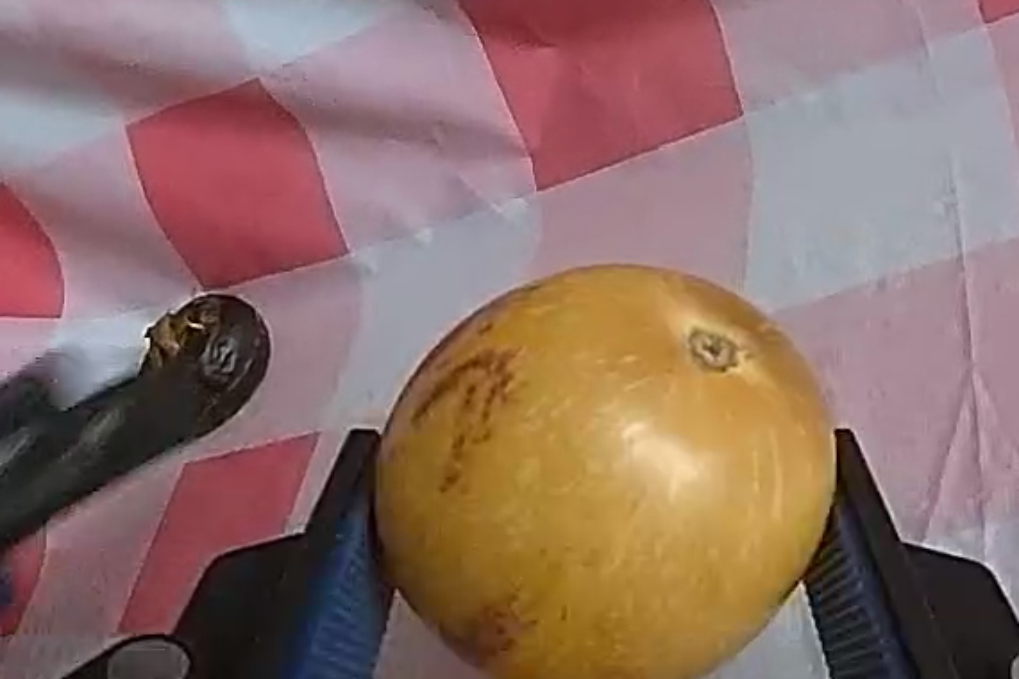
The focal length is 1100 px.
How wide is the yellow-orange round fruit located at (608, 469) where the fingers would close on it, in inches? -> Looks like 1.7 inches.
